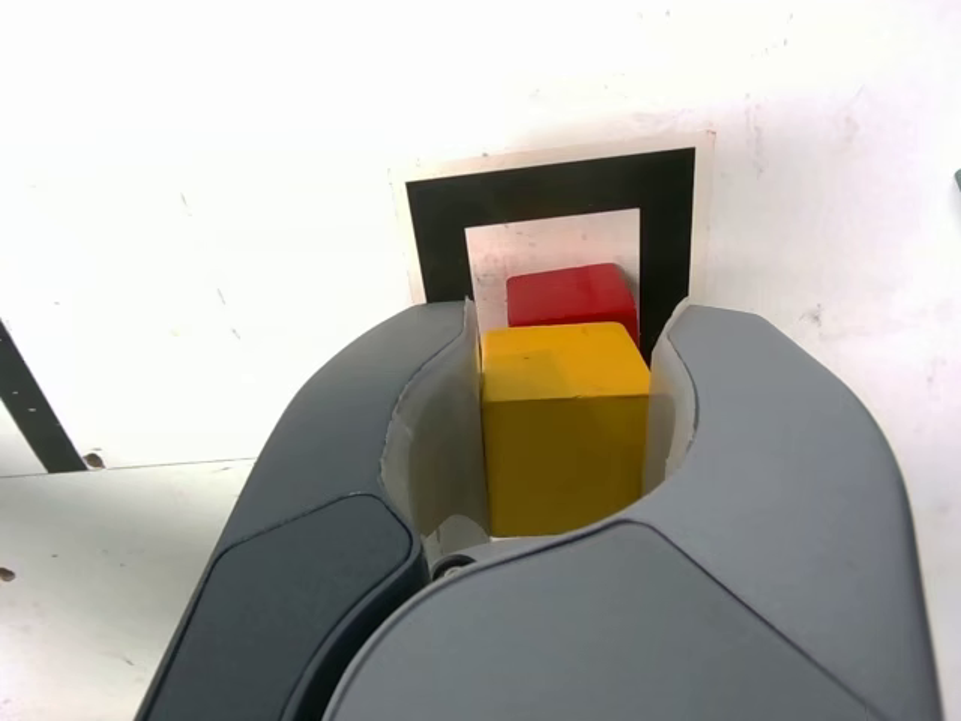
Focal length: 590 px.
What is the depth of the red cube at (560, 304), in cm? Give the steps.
Actual size ≈ 4.1 cm
Edge pixels: (508, 304), (635, 304)
Apparent size = 635 - 508 = 127 px
Depth = focal length * actual size / apparent size = 590 * 4.1 / 127 = 19.0 cm
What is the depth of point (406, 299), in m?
0.221
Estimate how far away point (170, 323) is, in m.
0.229
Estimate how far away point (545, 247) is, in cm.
21.0
